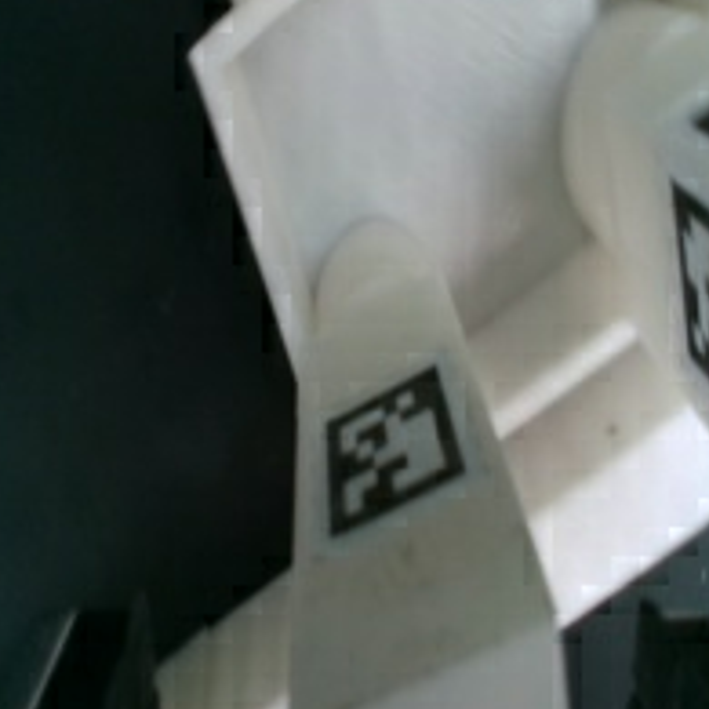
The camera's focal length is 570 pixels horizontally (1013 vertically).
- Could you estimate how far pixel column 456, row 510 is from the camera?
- 7.8 cm
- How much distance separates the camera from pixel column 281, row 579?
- 17.0 cm
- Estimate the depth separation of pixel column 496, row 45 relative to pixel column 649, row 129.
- 3.2 cm
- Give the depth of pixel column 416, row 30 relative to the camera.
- 13.6 cm
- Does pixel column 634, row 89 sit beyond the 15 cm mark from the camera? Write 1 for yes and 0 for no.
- 0
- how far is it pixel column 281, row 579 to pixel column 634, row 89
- 11.6 cm
